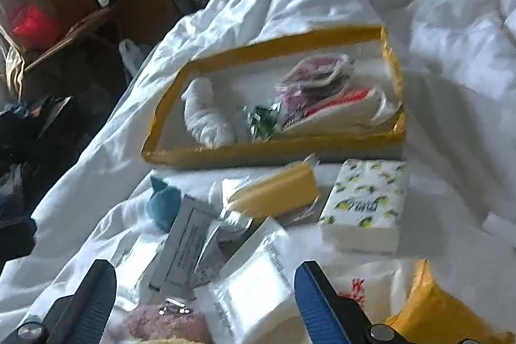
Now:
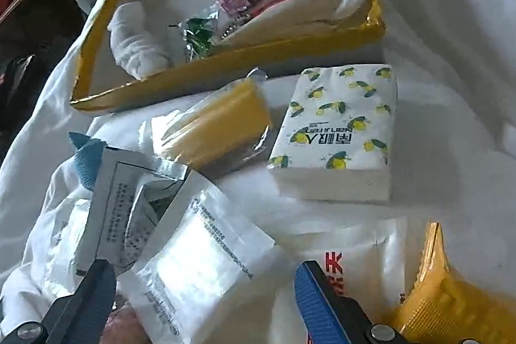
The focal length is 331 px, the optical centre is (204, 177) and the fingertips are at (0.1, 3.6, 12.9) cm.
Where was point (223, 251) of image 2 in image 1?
[280, 278]
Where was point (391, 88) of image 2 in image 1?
[405, 178]
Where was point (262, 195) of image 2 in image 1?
[309, 244]
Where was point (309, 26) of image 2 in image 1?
[351, 127]
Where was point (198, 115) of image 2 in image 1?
[264, 183]
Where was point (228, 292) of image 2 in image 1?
[277, 307]
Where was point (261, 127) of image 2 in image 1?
[312, 198]
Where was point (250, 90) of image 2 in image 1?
[306, 171]
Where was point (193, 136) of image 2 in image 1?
[258, 198]
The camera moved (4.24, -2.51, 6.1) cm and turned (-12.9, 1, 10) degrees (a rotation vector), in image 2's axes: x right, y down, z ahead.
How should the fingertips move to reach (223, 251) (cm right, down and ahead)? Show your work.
Match in image 1: (280, 278)
Lens distortion: small
Without the rotation = (280, 278) rotated by (12.9, -1, -10) degrees = (281, 187)
Shift in y = 187 - 251 = -64 px
Pixels from centre = 187 - 177 = 10 px
Depth = (focal length * move down - pixels from centre * move ahead) / shift = (331 * (-2.51) - 10 * 6.1) / (-64) = (-830.81 - 61) / (-64) = -891.81 / (-64) = 13.9 cm
Right of the camera = (x - centre x) * depth / focal length = (223 - 204) * 13.9 / 331 = 0.8 cm
Down from the camera = (y - centre y) * depth / focal length = (251 - 177) * 13.9 / 331 = 3.1 cm
From the fingertips = (right, down, depth) - fingertips = (0.8, 3.1, 13.9) - (0.1, 3.6, 12.9) = (0.7, -0.5, 1.0) cm
Would closing now pinch that exact spot? maybe
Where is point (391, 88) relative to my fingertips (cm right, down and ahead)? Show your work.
Match in image 1: (405, 178)
Lens distortion: too large to triangulate
Estimated depth ≈ 13.7 cm
Right of the camera ≈ 9.0 cm
Down from the camera ≈ -4.3 cm
From the fingertips = (right, down, depth) - fingertips = (9.0, -4.3, 13.7) - (0.1, 3.6, 12.9) = (8.9, -7.9, 0.8) cm
Would closing now pinch that exact spot? no
